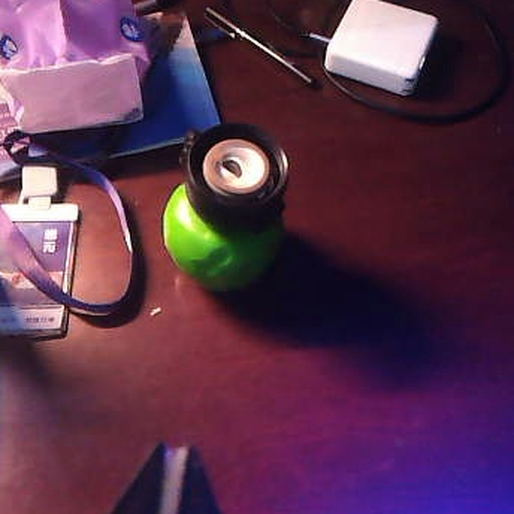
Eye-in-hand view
Relative to the jaws, the side-to-side position of the purple strap at (12,239) is 6 in left.
From where the picture was taken, the purple strap at (12,239) is about 20 in away.
